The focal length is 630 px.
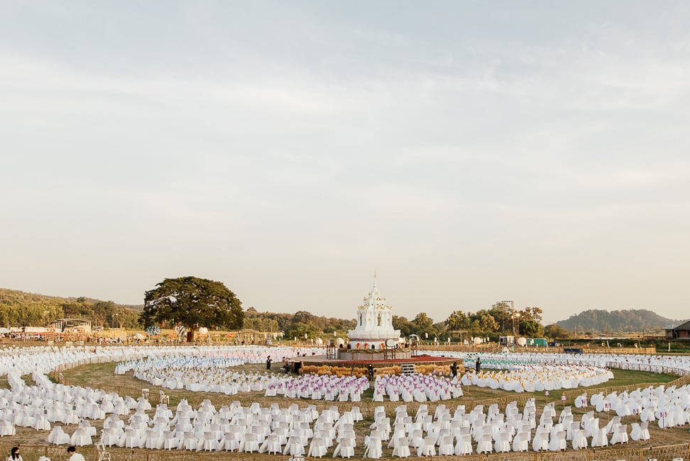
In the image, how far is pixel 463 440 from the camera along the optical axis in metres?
18.7

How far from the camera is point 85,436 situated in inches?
786

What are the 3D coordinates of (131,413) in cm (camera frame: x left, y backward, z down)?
(885, -2618, 771)

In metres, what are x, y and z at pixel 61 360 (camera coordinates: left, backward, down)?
(20.76, -46.80, 9.67)

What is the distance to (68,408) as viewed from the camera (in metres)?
25.2

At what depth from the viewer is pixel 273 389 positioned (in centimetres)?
3198

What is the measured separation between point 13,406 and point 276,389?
11.9m

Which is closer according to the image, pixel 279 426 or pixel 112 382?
pixel 279 426

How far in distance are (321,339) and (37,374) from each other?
4474cm

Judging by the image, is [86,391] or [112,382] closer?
[86,391]

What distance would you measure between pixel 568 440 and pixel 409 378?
13.9m

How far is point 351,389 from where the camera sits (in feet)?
102

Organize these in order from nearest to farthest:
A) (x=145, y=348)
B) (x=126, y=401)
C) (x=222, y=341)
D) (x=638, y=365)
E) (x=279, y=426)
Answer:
(x=279, y=426) → (x=126, y=401) → (x=638, y=365) → (x=145, y=348) → (x=222, y=341)

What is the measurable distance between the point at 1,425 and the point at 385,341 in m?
35.6

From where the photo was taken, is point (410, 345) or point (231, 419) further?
point (410, 345)

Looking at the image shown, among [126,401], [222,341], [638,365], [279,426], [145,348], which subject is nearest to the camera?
[279,426]

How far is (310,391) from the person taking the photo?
102ft

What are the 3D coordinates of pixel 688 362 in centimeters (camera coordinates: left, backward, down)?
(-2576, -4461, 989)

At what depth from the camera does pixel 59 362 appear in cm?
4619

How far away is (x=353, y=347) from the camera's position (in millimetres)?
50891

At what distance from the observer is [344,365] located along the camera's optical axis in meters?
41.0

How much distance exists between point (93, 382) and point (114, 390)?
433cm

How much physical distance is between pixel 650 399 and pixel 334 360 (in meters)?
22.8
